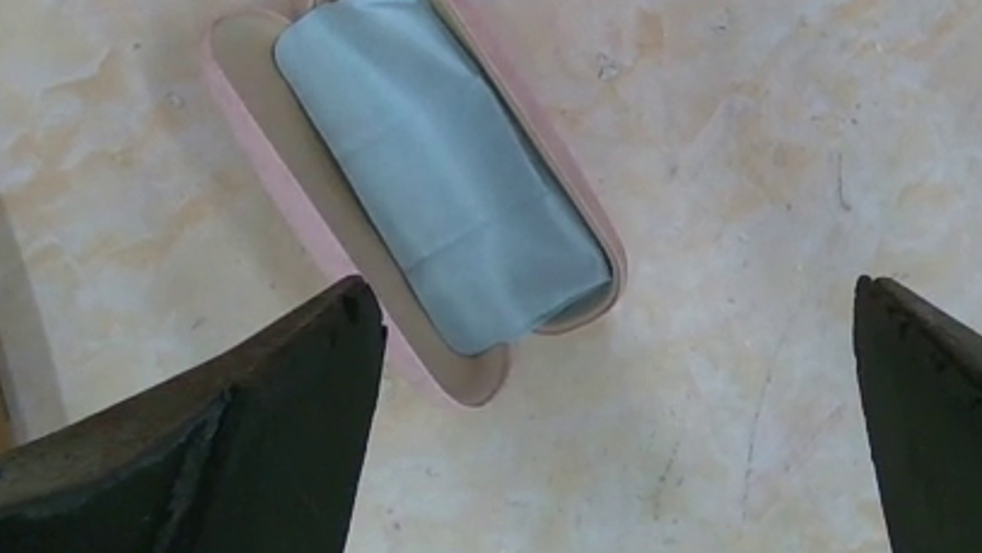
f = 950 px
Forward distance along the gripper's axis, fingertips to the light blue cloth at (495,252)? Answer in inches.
around 5.0 in
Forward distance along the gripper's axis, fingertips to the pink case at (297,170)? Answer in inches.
around 4.7 in
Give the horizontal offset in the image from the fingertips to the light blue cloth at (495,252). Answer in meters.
left: 0.046 m
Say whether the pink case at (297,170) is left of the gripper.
yes
